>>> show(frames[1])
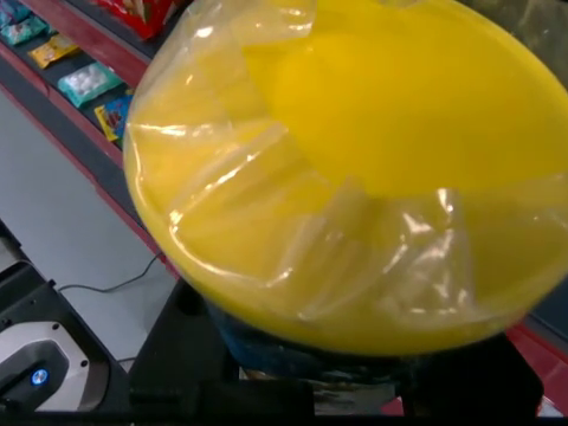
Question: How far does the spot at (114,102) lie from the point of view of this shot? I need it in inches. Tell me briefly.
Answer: Depth: 38.6 inches.

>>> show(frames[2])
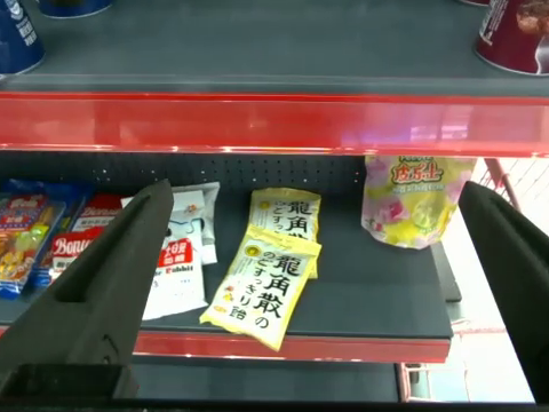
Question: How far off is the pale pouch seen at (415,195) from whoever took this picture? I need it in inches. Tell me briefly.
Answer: About 24.0 inches.

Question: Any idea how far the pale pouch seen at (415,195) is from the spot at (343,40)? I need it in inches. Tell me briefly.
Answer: Straight line: 14.8 inches.

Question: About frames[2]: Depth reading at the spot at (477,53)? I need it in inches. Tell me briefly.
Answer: The spot at (477,53) sits about 10.8 inches away.

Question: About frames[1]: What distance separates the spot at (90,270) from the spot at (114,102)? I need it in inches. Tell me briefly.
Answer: About 24.8 inches.

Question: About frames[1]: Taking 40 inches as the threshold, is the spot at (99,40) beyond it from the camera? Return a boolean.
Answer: False

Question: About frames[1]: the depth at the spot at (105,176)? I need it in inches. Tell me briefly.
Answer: Close to 54.3 inches.

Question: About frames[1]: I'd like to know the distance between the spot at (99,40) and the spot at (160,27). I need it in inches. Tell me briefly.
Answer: ~3.2 inches

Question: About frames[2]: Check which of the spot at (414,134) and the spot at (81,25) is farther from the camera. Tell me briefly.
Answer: The spot at (81,25) is further away.

